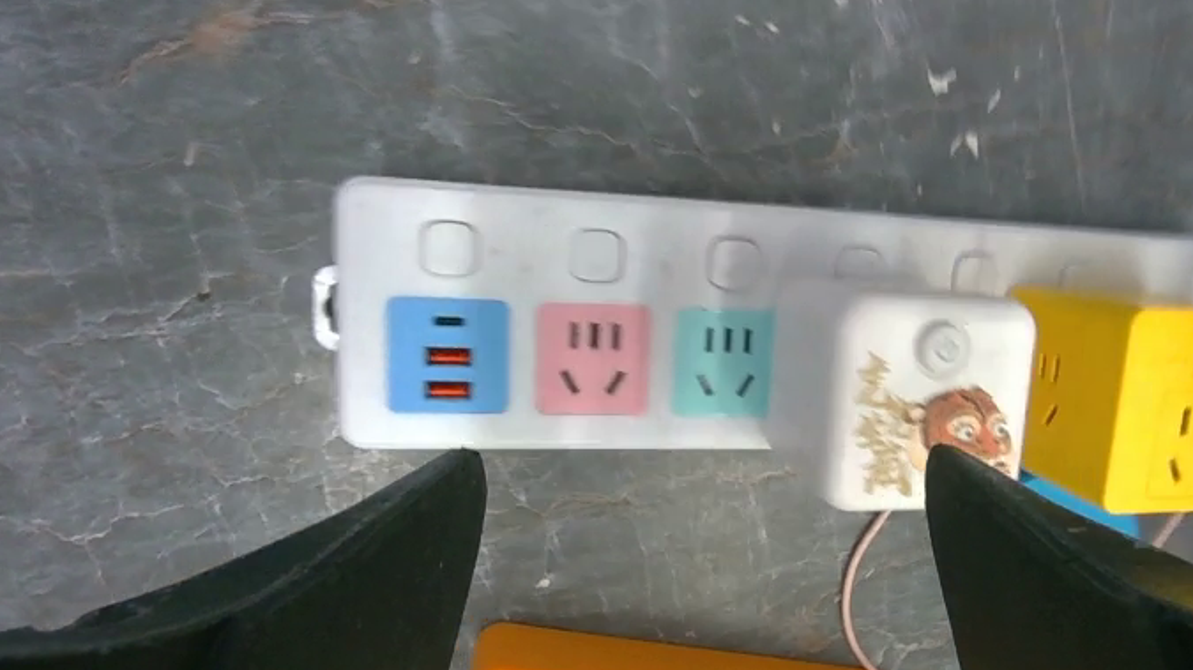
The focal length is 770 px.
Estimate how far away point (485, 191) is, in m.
0.218
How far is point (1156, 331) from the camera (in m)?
0.205
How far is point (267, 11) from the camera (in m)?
0.223
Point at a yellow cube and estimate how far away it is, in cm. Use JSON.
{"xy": [1160, 395], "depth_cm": 20.9}
